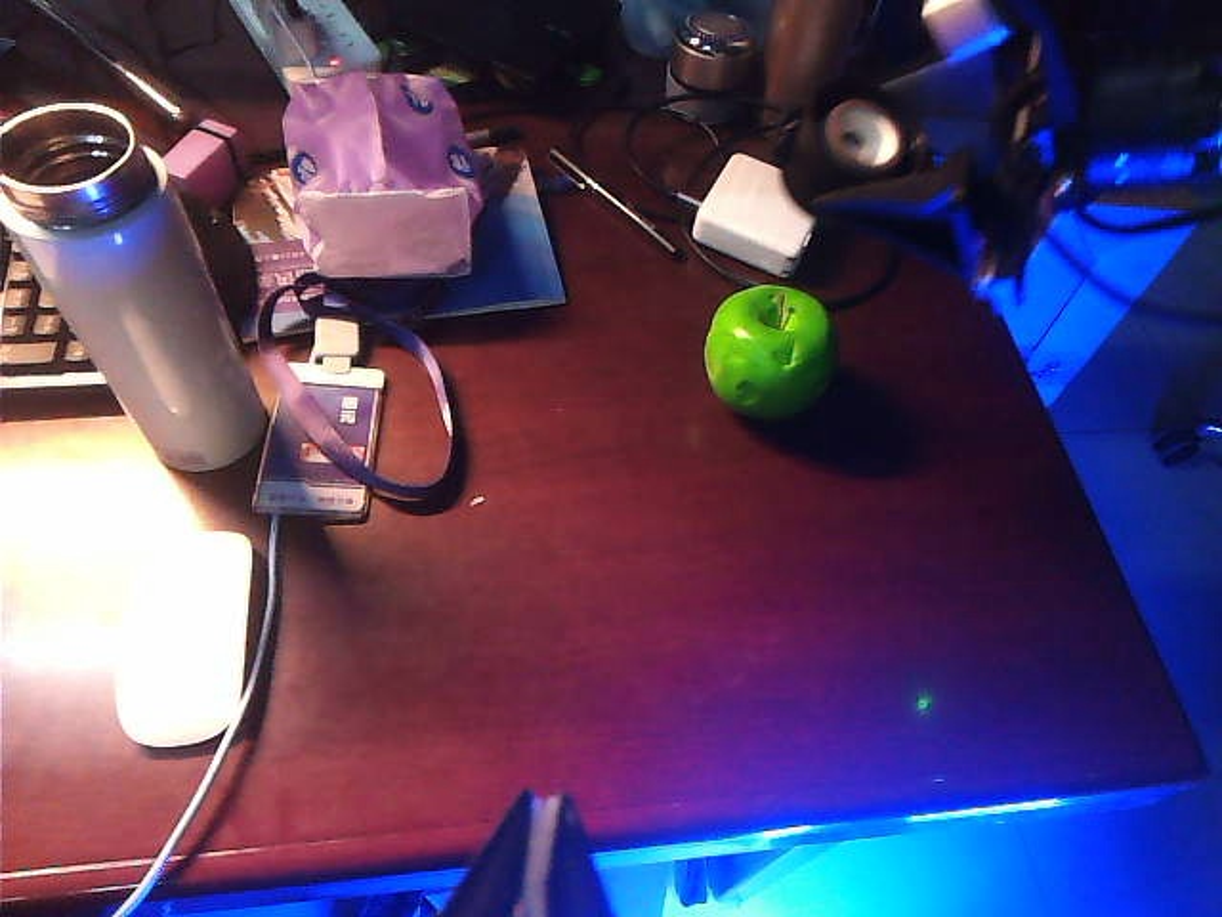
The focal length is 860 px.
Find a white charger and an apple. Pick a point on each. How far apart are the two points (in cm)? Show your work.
White charger: at (749, 218), depth ≈ 61.8 cm
Apple: at (770, 344), depth ≈ 50.0 cm
Difference in the image plane ≈ 10.6 cm
Depth difference = 61.8 - 50.0 = 11.8 cm
Straight-line distance = sqrt(difference in the image plane^2 + depth difference^2) = sqrt(10.6^2 + 11.8^2) = 15.9 cm
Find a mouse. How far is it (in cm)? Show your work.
Location: (180, 660)
Opposite edges: (175, 745), (189, 535)
Size in pixels = sqrt((189 - 175)^2 + (745 - 535)^2) = 210 px
Physical size ≈ 11.0 cm
Depth = focal length * physical size / size in pixels = 860 * 11.0 / 210 = 45.0 cm
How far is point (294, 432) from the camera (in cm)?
51.4
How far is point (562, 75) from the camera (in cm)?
71.2
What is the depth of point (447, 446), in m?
0.525
